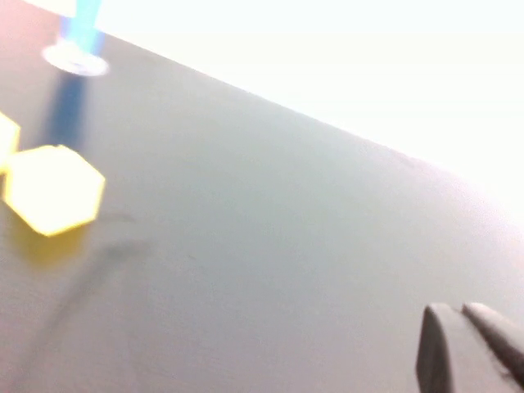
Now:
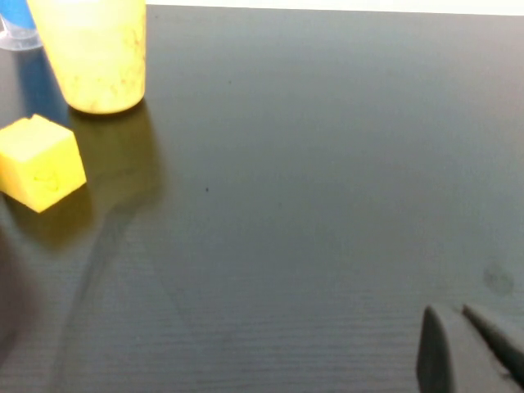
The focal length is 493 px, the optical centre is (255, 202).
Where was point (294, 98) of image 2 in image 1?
[281, 191]
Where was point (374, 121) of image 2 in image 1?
[343, 235]
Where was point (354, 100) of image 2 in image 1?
[331, 210]
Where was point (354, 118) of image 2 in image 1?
[327, 226]
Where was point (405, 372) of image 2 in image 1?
out of view
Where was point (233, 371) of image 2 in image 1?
out of view
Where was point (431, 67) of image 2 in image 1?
[401, 202]
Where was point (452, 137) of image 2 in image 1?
[403, 272]
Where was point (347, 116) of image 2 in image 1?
[322, 223]
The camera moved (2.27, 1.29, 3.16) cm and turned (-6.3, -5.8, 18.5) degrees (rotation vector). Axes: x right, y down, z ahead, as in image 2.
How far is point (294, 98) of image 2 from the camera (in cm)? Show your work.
Same point in image 1: (281, 191)
Lens distortion: small
Without the rotation = (281, 191) rotated by (6.3, 5.8, -18.5) degrees = (317, 121)
Disparity in x = 317 - 294 = 23 px
Pixels from centre = 317 - 255 = 62 px
Depth = (focal length · move right - pixels from centre · move ahead) / disparity = (493 · 2.27 - 62 · 3.16) / 23 = (1119.11 - 195.92) / 23 = 923.19 / 23 = 40.1 cm
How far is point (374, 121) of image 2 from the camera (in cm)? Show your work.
Same point in image 1: (343, 235)
Lens distortion: small
Without the rotation = (343, 235) rotated by (6.3, 5.8, -18.5) degrees = (392, 143)
Disparity in y = 143 - 121 = 22 px
Pixels from centre = 143 - 202 = -59 px
Depth = (focal length · move down - pixels from centre · move ahead) / disparity = (493 · 1.29 - (-59) · 3.16) / 22 = (635.97 - (-186.44)) / 22 = 822.41 / 22 = 37.4 cm
